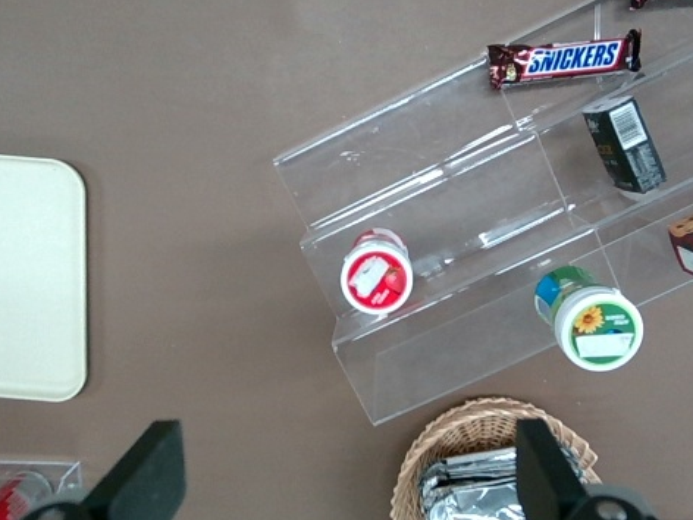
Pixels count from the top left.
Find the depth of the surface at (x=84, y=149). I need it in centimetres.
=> 59.3 centimetres, roughly.
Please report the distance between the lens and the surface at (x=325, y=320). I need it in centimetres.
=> Estimated at 61.5 centimetres.
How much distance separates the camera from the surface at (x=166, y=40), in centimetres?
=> 56.0 centimetres from the camera.
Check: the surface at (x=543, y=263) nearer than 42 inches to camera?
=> yes
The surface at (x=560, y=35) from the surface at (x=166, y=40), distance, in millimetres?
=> I'd say 372 millimetres.
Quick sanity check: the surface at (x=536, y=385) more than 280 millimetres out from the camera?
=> yes
